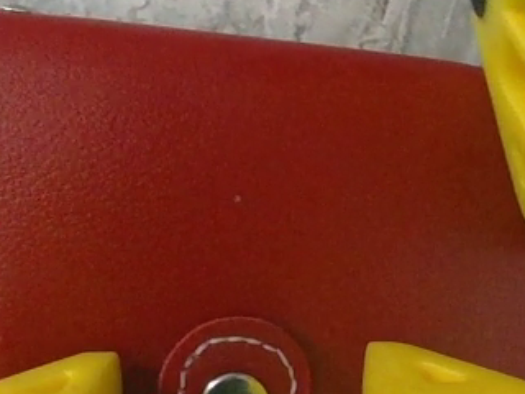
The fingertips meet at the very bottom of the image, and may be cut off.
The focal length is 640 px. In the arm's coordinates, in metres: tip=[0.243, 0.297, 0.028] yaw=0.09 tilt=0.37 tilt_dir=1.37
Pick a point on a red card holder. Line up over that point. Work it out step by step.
Red card holder: at (199, 206)
Spot straight below the gripper: (244, 376)
Gap right in the picture ≈ -0.006 m
Gap up in the picture ≈ 0.026 m
Picture right, in the arm's axes = (cos(yaw), sin(yaw)) = (cos(0.09), sin(0.09)) = (0.996, 0.090)
Picture up, in the arm's axes = (-sin(yaw), cos(yaw)) = (-0.090, 0.996)
Move = gap right × picture right + gap up × picture up = -0.006 × (0.996, 0.090) + 0.026 × (-0.090, 0.996) = (-0.008, 0.025) m
Target = tip + move = (0.243, 0.297) + (-0.008, 0.025) = (0.235, 0.322) m
Length of the move = √((-0.008)² + 0.025²) = 0.026 m
Lined up before the move (within 0.02 m)? 0.026 ≥ 0.02, so no
